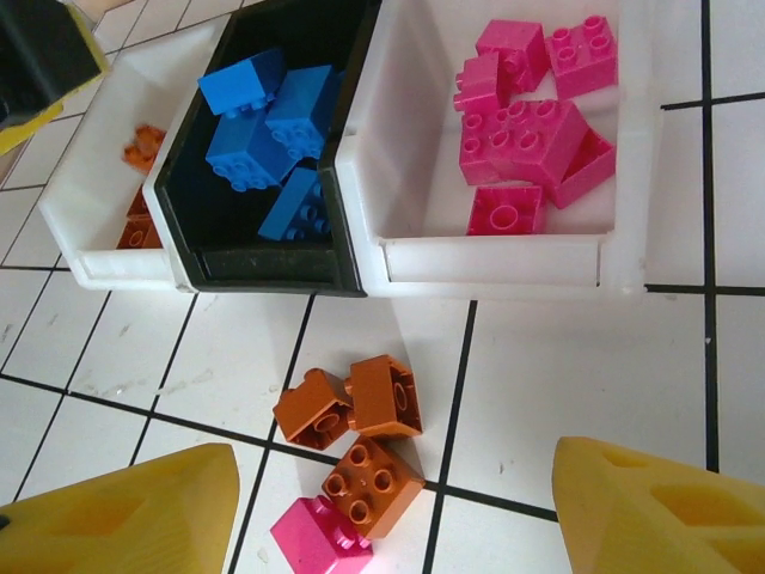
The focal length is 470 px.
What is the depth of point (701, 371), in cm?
18.4
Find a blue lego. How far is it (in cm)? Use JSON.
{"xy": [245, 86], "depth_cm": 24.5}
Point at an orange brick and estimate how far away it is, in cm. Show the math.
Position in the image: (373, 487)
Opposite edges: (339, 463), (402, 513)
Size in pixels = √((402 − 339)² + (513 − 463)²) = 80 px
Actual size ≈ 3.5 cm
Depth = focal length × actual size ÷ size in pixels = 470 × 3.5 ÷ 80 = 20.6 cm
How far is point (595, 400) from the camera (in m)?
0.196
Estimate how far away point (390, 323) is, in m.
0.254
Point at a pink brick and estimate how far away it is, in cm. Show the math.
Position in the image: (582, 50)
Opposite edges: (574, 27), (593, 90)
Size in pixels = √((593 − 574)² + (90 − 27)²) = 66 px
Actual size ≈ 3.6 cm
Depth = focal length × actual size ÷ size in pixels = 470 × 3.6 ÷ 66 = 25.6 cm
